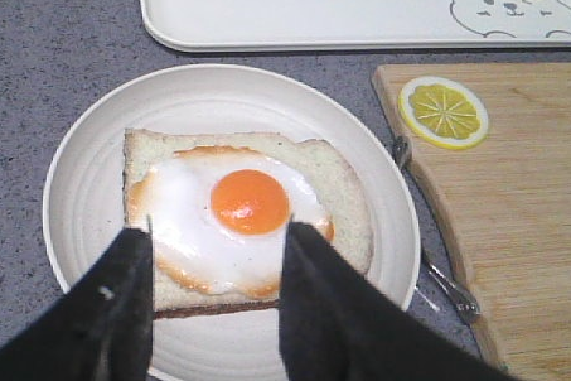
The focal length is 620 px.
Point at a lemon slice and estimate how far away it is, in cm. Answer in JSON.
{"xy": [439, 107], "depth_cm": 40.3}
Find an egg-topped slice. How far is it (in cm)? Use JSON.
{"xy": [218, 206], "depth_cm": 32.3}
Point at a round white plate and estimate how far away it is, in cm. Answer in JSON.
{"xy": [223, 356], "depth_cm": 29.9}
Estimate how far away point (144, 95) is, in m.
0.374
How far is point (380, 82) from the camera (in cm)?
42.4
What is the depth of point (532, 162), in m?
0.390
